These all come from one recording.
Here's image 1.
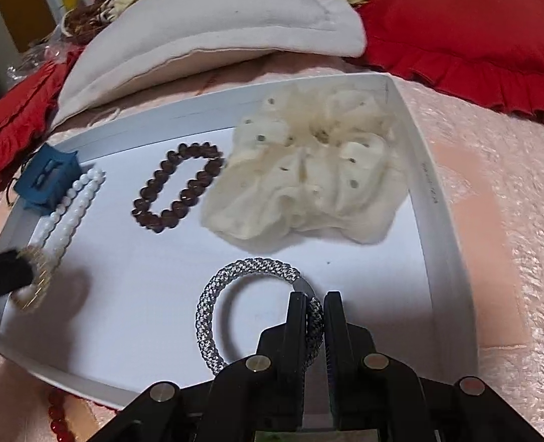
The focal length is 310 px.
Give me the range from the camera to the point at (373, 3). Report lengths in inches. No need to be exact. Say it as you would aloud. thirteen inches
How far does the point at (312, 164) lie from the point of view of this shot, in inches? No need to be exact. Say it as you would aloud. six inches
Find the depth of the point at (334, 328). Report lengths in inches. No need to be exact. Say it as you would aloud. four inches
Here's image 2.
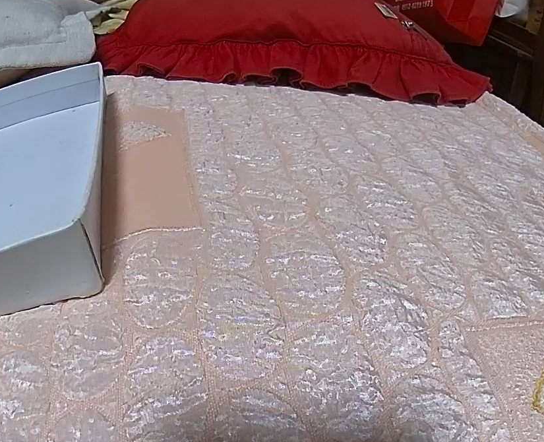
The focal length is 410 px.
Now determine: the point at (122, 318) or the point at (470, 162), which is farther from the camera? the point at (470, 162)
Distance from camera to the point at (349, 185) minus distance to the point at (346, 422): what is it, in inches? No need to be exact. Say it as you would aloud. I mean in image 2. four inches
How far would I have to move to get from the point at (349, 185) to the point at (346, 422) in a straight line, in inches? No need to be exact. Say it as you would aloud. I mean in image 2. five inches
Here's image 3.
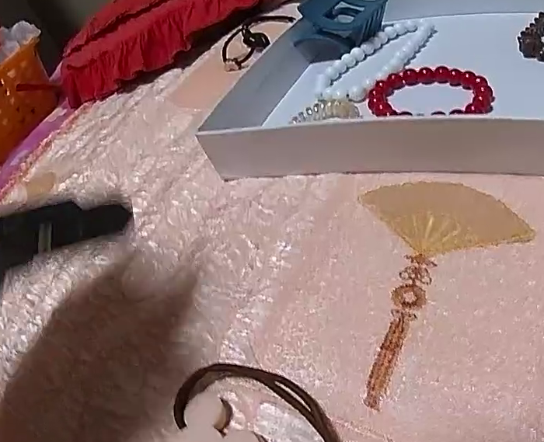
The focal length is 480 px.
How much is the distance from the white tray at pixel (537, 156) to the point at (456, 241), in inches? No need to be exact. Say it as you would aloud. two inches
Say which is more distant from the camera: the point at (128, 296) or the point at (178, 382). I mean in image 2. the point at (128, 296)
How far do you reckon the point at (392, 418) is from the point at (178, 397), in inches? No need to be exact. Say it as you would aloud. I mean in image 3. three inches
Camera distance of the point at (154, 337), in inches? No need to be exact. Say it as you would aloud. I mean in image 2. five inches
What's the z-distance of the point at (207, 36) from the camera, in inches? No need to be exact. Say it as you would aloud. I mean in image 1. ten inches
